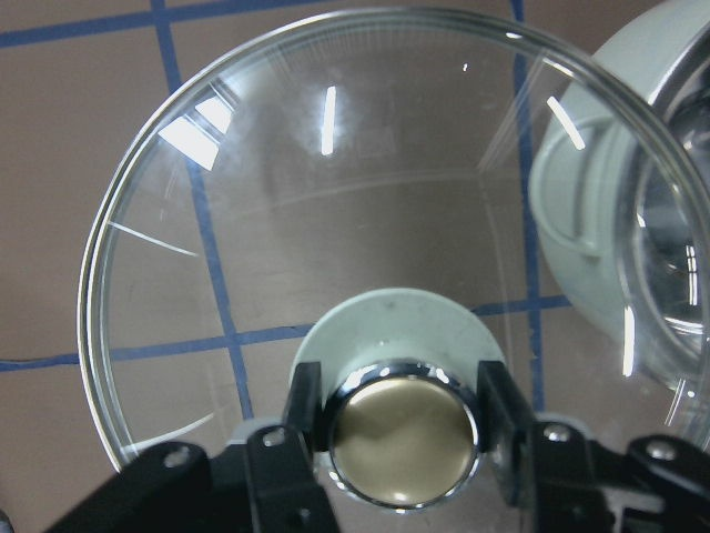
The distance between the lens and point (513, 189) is 37.6 centimetres.
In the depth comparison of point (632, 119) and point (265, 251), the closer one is point (632, 119).
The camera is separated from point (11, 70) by 35.4 centimetres.
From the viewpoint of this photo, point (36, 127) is 36.3 centimetres away.
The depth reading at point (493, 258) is 38.7 centimetres.
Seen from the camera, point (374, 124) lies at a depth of 34.9 centimetres.
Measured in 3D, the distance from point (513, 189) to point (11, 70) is 36.0 centimetres.
